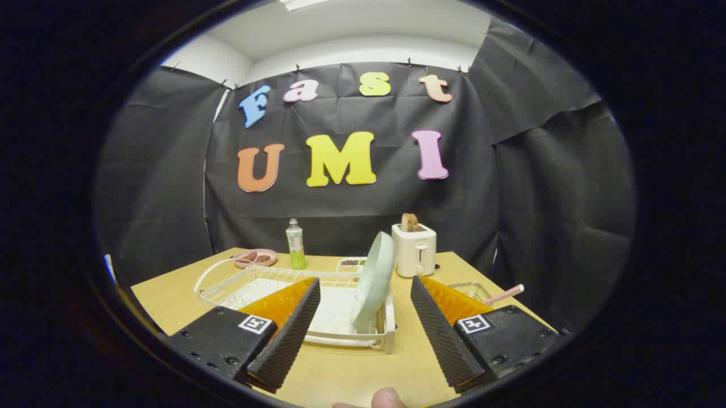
[request] Are the camera and the pink dish at (255, 258) separated by more than 1000 mm? Reply YES or NO.
[reply] NO.
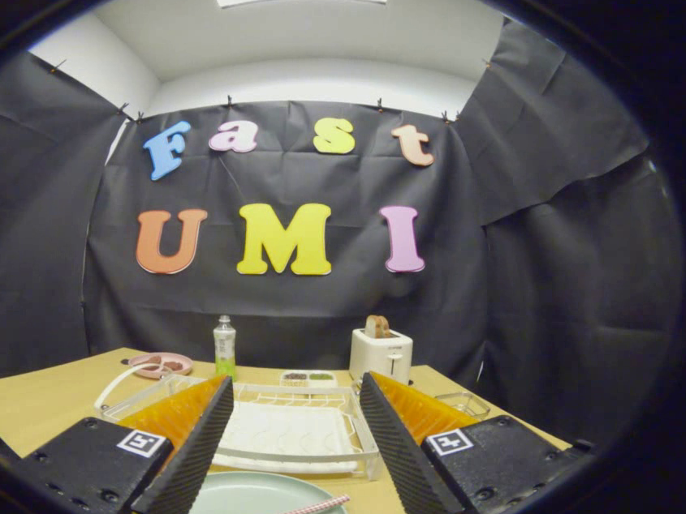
[request] Are the camera and the point at (110, 310) separated by more than 1300 mm? Reply YES or NO.
[reply] NO.
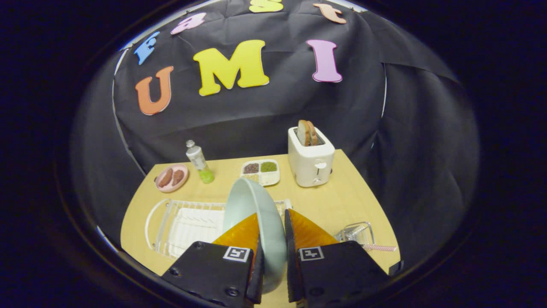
[request] Are the camera and the bottle at (197, 159) separated by more than 800 mm? Reply YES or NO.
[reply] NO.
